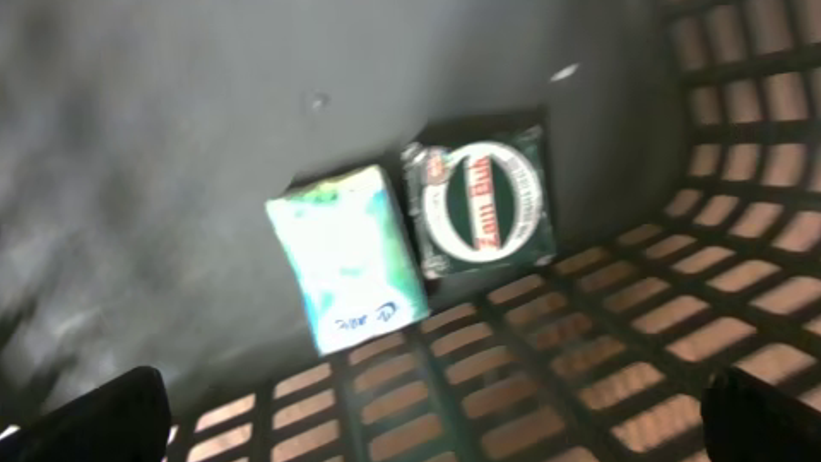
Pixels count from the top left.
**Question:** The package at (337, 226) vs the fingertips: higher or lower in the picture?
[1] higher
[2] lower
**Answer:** [1]

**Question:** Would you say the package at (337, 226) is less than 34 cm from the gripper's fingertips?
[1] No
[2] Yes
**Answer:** [2]

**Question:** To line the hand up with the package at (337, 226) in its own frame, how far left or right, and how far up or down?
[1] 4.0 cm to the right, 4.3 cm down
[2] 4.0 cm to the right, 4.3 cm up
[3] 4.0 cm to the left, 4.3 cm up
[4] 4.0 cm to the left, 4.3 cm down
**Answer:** [4]

